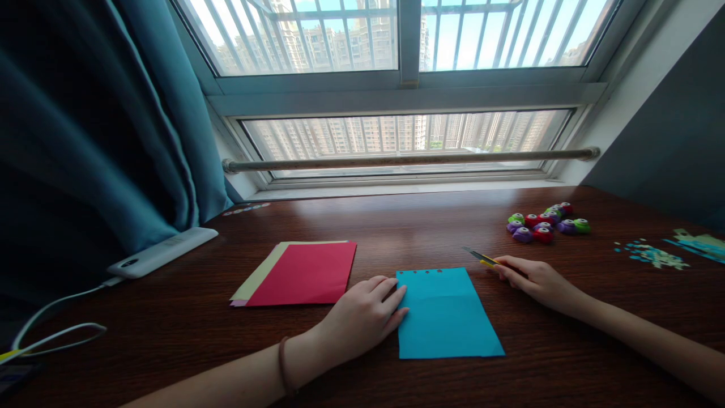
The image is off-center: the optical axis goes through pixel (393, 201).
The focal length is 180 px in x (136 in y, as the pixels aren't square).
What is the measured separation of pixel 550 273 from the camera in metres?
0.241

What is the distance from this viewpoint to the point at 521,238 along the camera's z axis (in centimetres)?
37.4

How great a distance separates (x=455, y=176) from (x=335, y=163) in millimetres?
493

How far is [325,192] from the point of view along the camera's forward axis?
64.5cm

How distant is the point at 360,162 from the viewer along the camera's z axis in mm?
556

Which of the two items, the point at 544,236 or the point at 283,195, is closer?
the point at 544,236

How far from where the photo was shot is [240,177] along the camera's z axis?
0.613 meters

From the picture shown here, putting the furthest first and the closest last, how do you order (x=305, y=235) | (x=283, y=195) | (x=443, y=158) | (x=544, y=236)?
(x=283, y=195)
(x=443, y=158)
(x=305, y=235)
(x=544, y=236)

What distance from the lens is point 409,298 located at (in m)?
0.270

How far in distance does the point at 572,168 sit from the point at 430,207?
0.585 meters

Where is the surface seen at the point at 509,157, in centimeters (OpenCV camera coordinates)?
(37.8, -19.0, 57.3)

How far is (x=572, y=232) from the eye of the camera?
387 mm

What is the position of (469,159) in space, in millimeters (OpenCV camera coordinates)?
(244, -178, 563)

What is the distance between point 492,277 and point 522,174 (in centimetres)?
63.7

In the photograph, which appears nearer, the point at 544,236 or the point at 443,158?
the point at 544,236

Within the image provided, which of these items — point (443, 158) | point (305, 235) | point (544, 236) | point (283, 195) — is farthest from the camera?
point (283, 195)

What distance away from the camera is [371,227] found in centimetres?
44.5

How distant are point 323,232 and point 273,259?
12.1 cm

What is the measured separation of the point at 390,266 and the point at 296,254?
0.645 ft

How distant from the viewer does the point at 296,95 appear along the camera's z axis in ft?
1.610

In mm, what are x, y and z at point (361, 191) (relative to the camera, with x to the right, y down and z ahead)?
(-114, -47, 647)

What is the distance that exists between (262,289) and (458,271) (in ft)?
1.093
